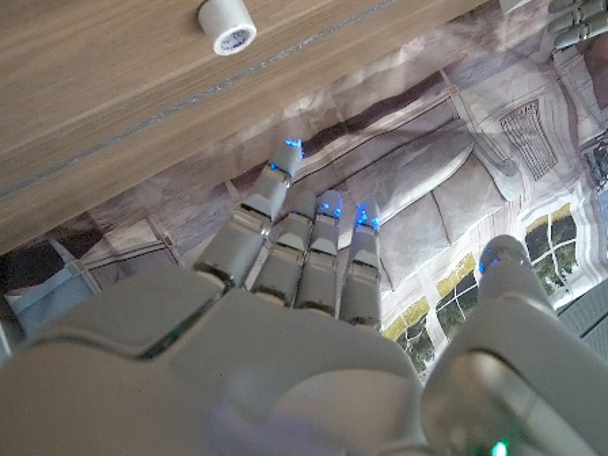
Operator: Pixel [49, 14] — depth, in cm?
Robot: Roughly 20.7 centimetres from the viewpoint.
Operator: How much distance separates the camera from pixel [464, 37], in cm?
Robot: Estimated at 74.2 centimetres.
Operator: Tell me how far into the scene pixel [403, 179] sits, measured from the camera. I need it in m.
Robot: 0.672 metres.
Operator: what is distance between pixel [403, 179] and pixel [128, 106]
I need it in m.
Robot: That's roughly 0.523 metres.
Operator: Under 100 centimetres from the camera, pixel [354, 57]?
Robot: yes
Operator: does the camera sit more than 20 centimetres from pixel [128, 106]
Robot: yes
